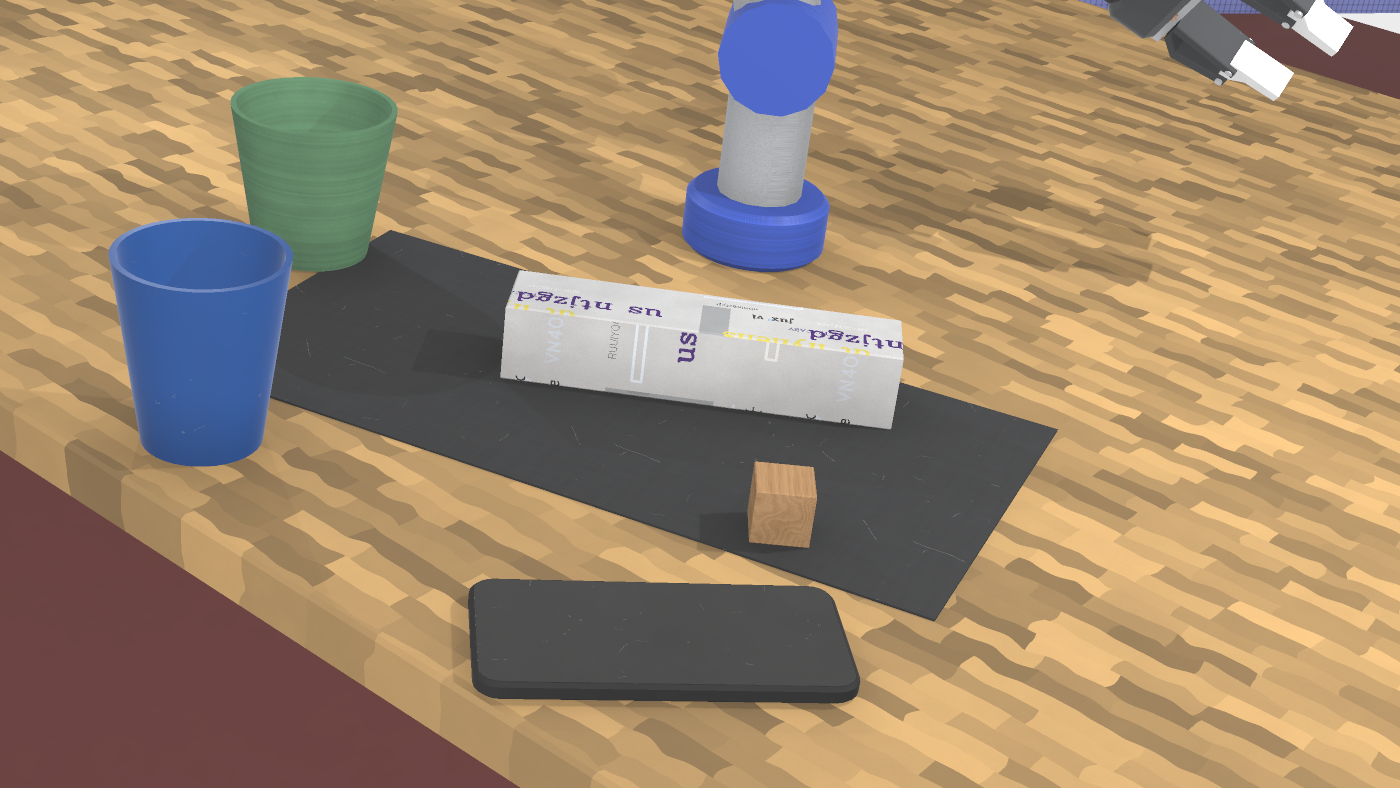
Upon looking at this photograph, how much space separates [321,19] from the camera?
57.96 inches

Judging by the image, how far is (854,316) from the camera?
1020 mm

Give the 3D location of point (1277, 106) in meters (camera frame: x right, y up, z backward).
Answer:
(0.449, 0.223, -1.551)

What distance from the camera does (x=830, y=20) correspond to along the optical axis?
1123mm

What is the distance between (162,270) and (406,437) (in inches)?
5.31

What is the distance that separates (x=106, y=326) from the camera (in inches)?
39.64

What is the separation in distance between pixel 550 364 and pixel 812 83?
236mm

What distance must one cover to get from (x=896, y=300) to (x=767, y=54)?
6.28 inches

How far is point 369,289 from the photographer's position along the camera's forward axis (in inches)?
42.39

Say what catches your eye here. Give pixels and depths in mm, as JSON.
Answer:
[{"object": "box", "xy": [702, 349], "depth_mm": 988}]

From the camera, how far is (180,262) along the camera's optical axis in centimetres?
91.3

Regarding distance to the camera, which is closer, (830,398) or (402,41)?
(830,398)

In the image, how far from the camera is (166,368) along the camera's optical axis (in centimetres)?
86.8

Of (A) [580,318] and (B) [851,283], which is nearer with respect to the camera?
(A) [580,318]

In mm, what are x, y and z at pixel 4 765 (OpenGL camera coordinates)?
(-716, -382, -2055)

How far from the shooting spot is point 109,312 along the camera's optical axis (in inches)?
40.18

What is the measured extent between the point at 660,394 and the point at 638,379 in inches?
0.54

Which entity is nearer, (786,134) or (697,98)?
(786,134)
